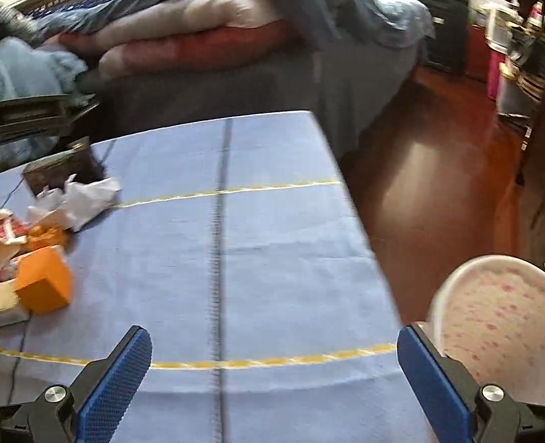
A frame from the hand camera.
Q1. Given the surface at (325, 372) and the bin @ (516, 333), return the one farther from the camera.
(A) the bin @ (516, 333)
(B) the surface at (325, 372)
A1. (A)

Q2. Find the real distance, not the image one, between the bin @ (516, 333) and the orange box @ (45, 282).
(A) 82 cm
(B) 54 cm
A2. (B)

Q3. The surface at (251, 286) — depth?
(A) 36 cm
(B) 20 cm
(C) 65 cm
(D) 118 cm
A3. (B)

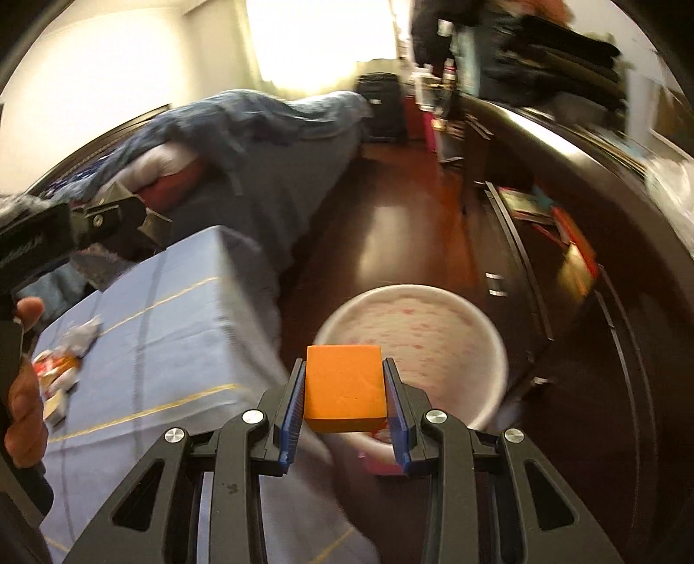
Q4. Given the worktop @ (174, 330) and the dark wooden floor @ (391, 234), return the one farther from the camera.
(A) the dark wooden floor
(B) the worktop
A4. (A)

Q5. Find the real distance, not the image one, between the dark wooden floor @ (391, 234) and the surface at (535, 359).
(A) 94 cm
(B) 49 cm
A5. (A)

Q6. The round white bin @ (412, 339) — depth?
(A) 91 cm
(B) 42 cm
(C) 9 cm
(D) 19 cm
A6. (B)

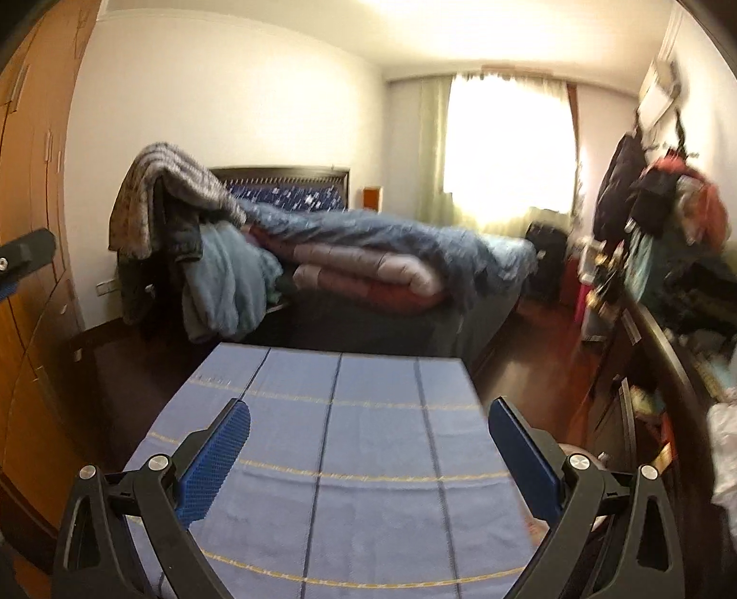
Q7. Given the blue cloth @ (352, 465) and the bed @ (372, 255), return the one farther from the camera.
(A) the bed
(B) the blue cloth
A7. (A)

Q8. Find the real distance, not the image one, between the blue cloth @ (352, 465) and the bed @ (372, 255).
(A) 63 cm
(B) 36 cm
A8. (A)

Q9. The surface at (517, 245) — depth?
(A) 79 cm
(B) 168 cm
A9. (B)

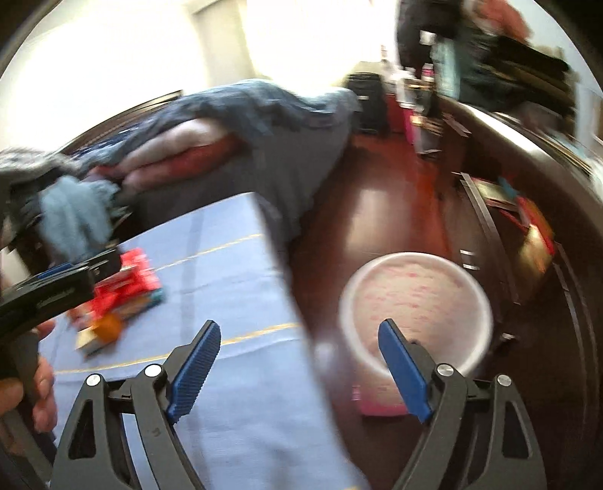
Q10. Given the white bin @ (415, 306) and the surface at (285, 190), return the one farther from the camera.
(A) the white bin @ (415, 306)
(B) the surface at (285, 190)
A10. (B)

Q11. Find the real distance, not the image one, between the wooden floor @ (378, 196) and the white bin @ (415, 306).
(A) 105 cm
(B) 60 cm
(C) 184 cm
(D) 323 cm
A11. (A)

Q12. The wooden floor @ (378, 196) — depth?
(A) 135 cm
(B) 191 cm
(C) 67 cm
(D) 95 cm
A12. (A)

